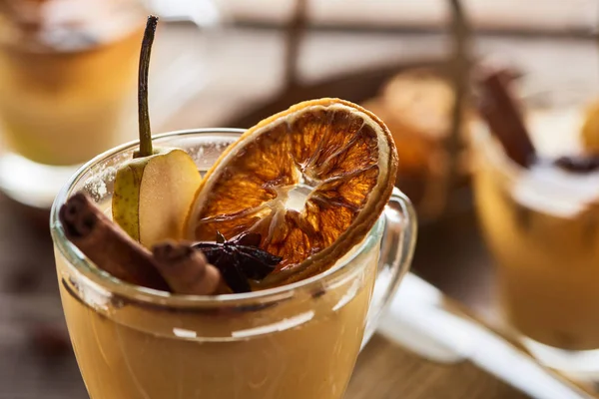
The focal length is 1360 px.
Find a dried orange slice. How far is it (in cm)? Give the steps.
Pixel: (300, 185)
Edge pixels: (191, 236), (392, 141)
Apparent span = √((392 − 191)² + (236 − 141)²) = 222 px
Physical span ≈ 5.5 cm
Depth = focal length × physical span / apparent span = 1360 × 5.5 / 222 = 33.7 cm
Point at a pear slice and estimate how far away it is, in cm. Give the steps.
Pixel: (154, 178)
Edge pixels: (148, 18), (154, 243)
Apparent span = √((154 − 148)² + (243 − 18)²) = 225 px
Physical span ≈ 5.5 cm
Depth = focal length × physical span / apparent span = 1360 × 5.5 / 225 = 33.2 cm
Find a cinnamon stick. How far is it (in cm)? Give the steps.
Pixel: (108, 243)
Edge pixels: (62, 205), (168, 290)
Apparent span = √((168 − 62)² + (290 − 205)²) = 136 px
Physical span ≈ 3.1 cm
Depth = focal length × physical span / apparent span = 1360 × 3.1 / 136 = 31.0 cm
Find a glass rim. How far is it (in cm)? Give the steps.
Pixel: (161, 295)
Edge pixels: (50, 226), (346, 271)
Apparent span = √((346 − 50)² + (271 − 226)²) = 299 px
Physical span ≈ 6.9 cm
Depth = focal length × physical span / apparent span = 1360 × 6.9 / 299 = 31.4 cm
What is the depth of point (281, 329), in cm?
31.3
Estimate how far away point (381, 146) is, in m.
0.32
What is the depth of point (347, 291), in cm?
32.5
